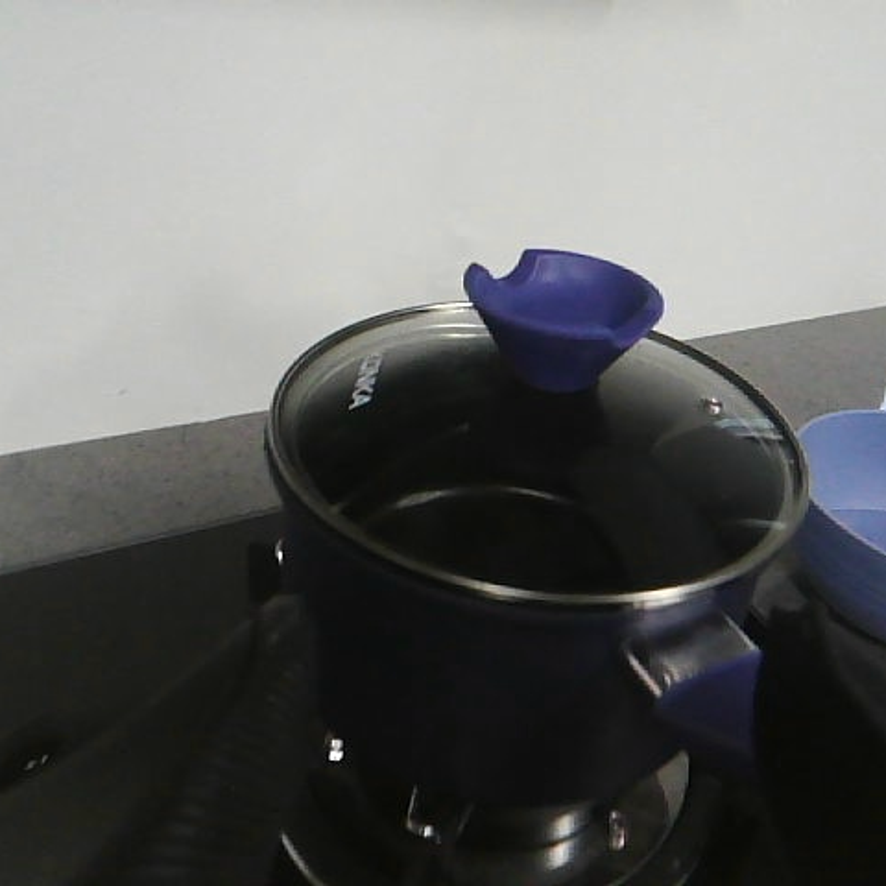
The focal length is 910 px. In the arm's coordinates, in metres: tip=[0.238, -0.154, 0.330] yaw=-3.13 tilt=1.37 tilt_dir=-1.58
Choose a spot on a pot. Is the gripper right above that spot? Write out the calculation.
Pot: pixel (491, 646)
Going straight down, the gripper lands: below the image
Offset right in the image: about -0.001 m
Offset up in the image: about 0.082 m
Image right, in the arm's axes = (cos(yaw), sin(yaw)) = (cos(-3.13), sin(-3.13)) = (-1.000, -0.012)
Image up, in the arm's axes = (-sin(yaw), cos(yaw)) = (0.012, -1.000)
Move = offset right * image right + offset up * image up = -0.001 * (-1.000, -0.012) + 0.082 * (0.012, -1.000) = (0.002, -0.082) m
Target = tip + move = (0.238, -0.154) + (0.002, -0.082) = (0.240, -0.236) m
Length of the move = sqrt(0.002^2 + (-0.082)^2) = 0.082 m
Lined up (within 0.02 m)? 0.082 >= 0.02, so no
